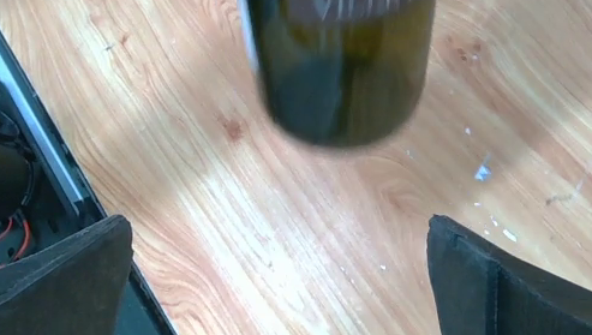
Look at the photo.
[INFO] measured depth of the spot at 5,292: 3.5in
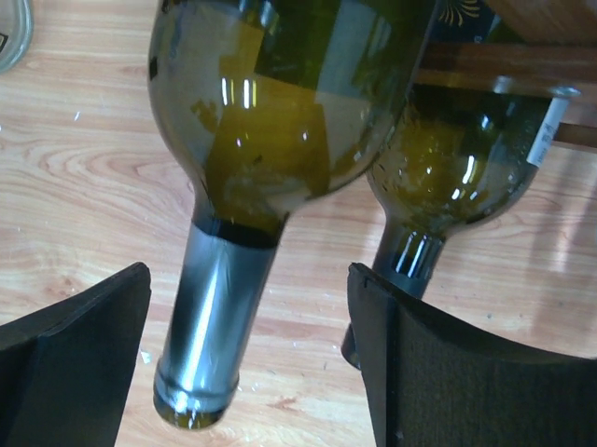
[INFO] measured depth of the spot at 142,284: 5.3in
